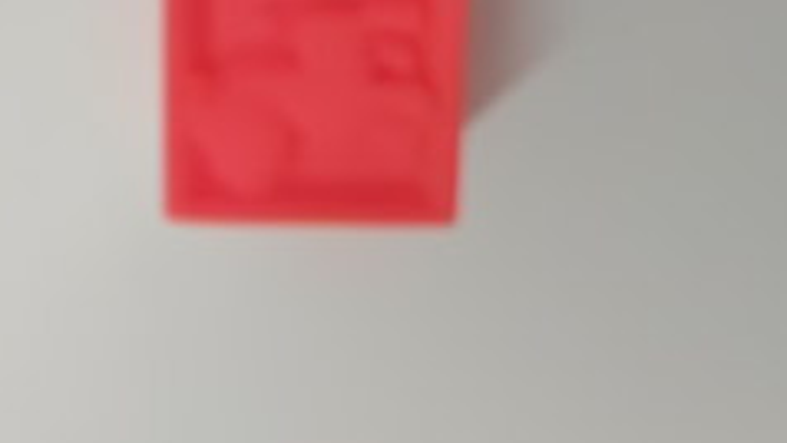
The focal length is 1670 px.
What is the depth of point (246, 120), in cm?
30.0
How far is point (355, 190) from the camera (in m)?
0.303
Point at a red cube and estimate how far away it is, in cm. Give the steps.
Location: (319, 11)
Opposite edges: (170, 59), (464, 59)
Size in the image = 464 - 170 = 294 px
Real size ≈ 5.2 cm
Depth = focal length × real size / size in the image = 1670 × 5.2 / 294 = 29.5 cm
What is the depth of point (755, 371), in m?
0.367
